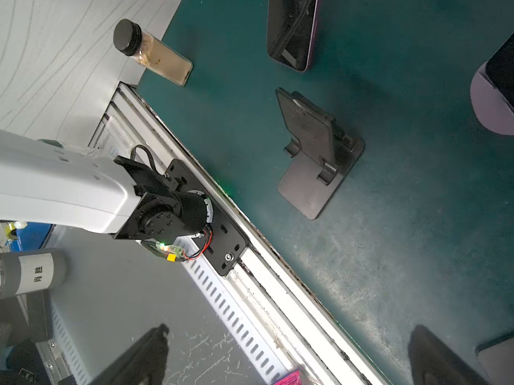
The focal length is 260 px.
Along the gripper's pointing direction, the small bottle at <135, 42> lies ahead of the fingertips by 35 centimeters.
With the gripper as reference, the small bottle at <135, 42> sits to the left.
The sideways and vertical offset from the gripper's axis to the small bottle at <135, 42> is 21 centimeters left and 11 centimeters up.
